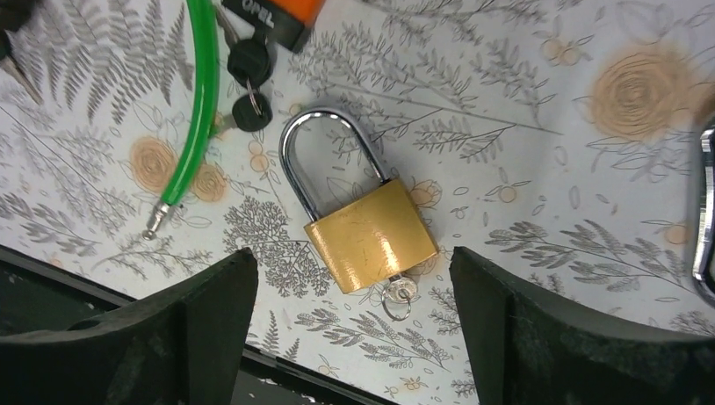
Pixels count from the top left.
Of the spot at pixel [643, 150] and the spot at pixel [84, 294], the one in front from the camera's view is the spot at pixel [643, 150].
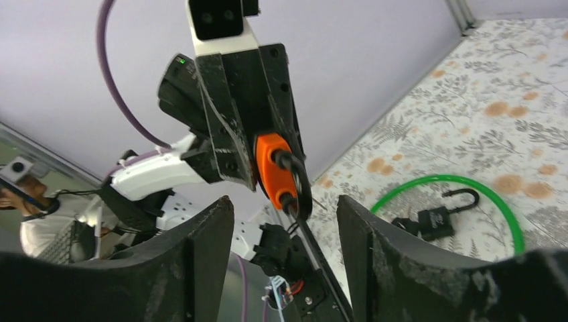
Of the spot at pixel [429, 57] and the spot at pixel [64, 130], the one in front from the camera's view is the spot at pixel [64, 130].
